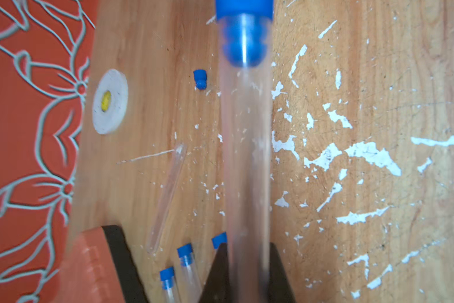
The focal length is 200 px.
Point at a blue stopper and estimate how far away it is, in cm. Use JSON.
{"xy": [200, 74], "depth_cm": 24.8}
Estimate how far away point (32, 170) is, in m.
0.427
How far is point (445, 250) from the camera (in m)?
0.123
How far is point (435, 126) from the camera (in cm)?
13.2
